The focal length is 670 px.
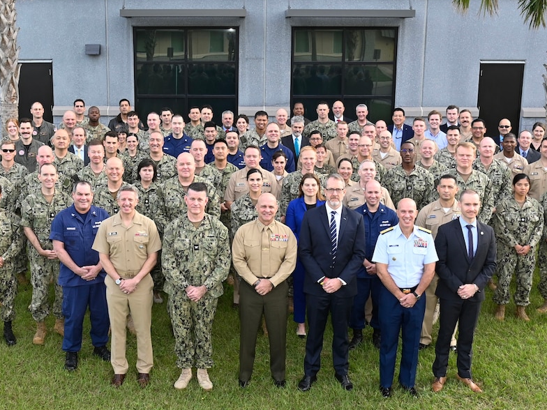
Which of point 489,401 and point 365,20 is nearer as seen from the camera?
point 489,401

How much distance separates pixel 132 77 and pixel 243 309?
1251 cm

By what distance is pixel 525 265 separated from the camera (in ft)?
27.3

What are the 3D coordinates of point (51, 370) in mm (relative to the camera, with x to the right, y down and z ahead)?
(-2338, 1751, 7047)

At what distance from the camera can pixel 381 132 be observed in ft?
32.4

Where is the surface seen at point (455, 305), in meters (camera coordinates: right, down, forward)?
(1.78, 0.98, 6.47)

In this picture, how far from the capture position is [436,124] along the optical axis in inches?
436

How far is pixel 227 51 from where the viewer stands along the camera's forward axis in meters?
17.9

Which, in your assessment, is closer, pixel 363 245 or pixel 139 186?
pixel 363 245

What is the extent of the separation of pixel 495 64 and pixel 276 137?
398 inches

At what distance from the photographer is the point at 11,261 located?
760 centimetres

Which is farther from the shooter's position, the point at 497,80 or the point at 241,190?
the point at 497,80

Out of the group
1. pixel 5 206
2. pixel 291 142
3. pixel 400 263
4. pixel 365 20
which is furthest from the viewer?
pixel 365 20

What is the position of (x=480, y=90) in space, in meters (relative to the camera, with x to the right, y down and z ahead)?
(5.53, -3.07, 17.76)

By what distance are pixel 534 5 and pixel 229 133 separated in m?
6.21

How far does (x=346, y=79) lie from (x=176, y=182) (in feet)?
35.6

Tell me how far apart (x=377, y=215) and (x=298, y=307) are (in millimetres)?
1518

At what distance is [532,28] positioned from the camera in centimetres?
1720

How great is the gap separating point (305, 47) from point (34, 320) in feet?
38.8

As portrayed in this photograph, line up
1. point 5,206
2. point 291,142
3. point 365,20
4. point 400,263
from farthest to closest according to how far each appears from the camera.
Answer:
point 365,20 > point 291,142 > point 5,206 > point 400,263

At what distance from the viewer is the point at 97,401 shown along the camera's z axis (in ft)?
21.1

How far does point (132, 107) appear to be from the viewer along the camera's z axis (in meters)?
18.0

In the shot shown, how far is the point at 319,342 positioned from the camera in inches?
264
